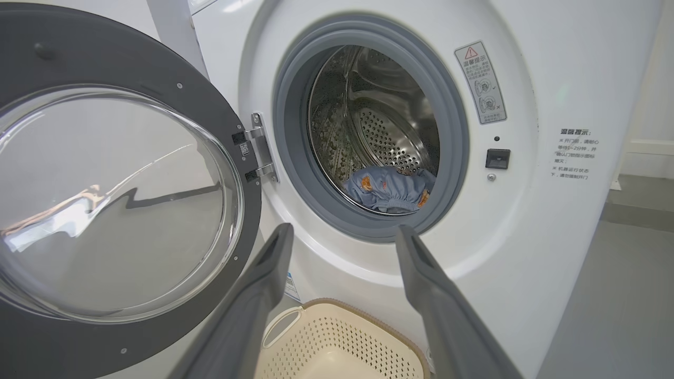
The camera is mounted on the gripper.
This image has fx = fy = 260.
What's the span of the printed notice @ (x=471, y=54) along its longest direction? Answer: 3.1 inches.
